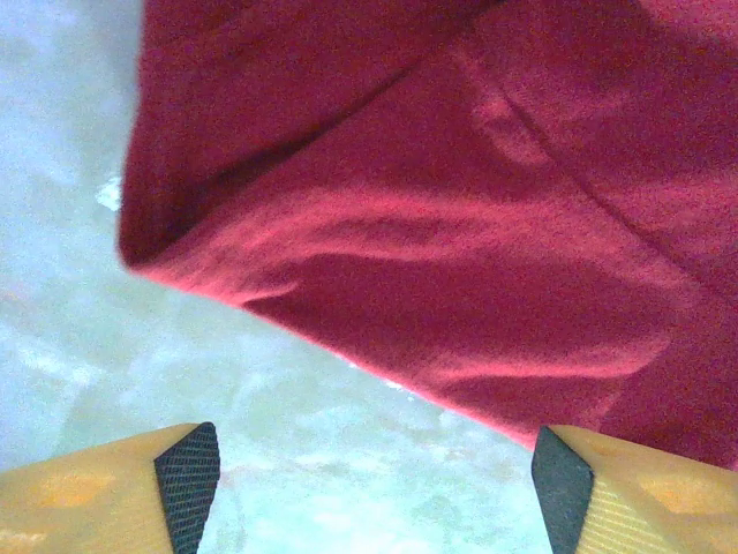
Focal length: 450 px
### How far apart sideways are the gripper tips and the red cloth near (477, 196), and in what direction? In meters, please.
0.028 right

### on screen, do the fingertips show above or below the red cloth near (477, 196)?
below

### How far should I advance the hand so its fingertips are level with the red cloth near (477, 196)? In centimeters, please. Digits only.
5.1

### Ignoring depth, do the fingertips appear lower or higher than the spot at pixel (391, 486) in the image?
higher

